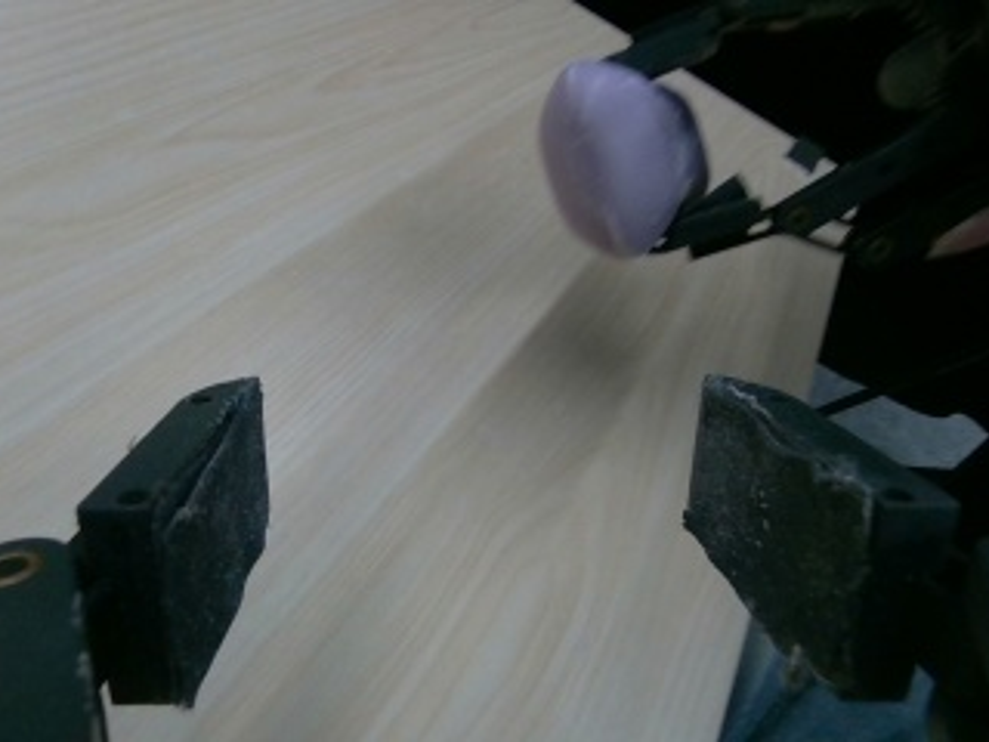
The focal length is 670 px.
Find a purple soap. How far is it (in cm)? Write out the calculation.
Position in the image: (619, 131)
Edge pixels: (548, 99), (679, 208)
Span in the image = sqrt((679 - 548)^2 + (208 - 99)^2) = 170 px
True span ≈ 4.5 cm
Distance = focal length * true span / span in the image = 670 * 4.5 / 170 = 17.7 cm
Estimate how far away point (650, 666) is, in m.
0.187
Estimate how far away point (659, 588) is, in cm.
20.4
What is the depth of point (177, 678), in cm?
6.9
